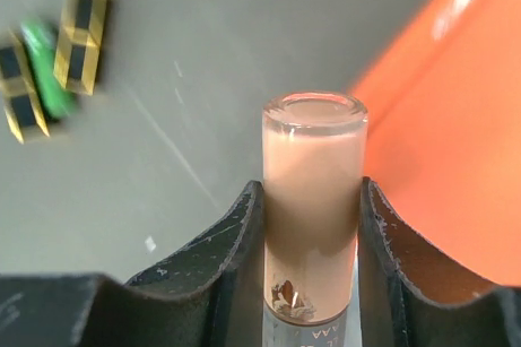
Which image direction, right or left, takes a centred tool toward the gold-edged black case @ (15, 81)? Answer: Left.
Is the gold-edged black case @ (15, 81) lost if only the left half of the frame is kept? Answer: No.
